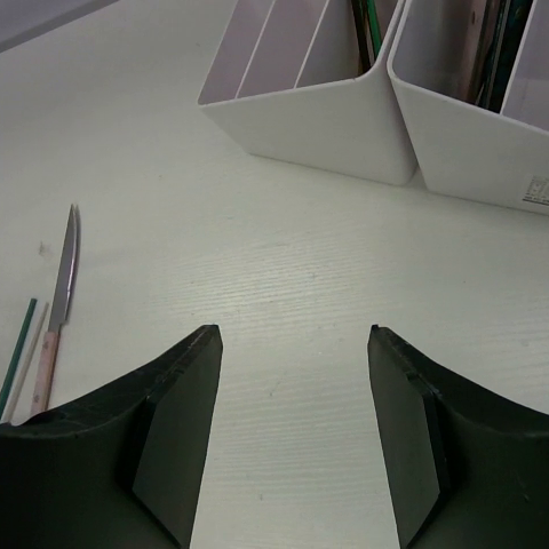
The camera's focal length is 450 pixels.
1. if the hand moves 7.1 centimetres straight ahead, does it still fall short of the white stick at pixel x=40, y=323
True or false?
true
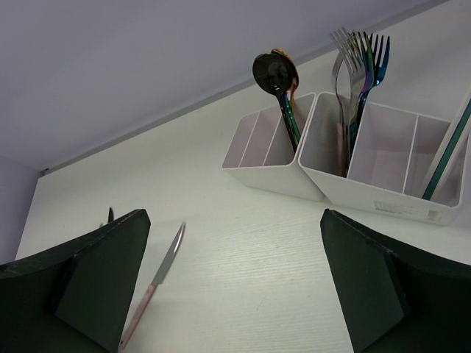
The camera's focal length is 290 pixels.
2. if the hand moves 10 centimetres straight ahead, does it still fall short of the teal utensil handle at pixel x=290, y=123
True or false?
true
